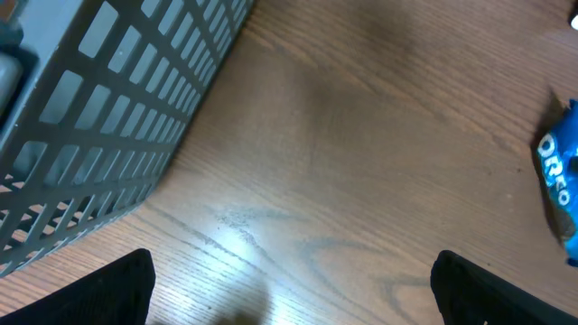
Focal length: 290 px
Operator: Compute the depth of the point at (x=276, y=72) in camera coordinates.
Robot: 37.8 cm
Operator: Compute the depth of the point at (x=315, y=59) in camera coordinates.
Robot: 37.9 cm
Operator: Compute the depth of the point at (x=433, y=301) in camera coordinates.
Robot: 36.8 cm
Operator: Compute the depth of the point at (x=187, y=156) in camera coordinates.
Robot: 37.4 cm
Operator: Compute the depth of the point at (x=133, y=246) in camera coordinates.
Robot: 36.9 cm
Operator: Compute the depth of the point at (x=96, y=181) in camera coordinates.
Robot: 20.6 cm
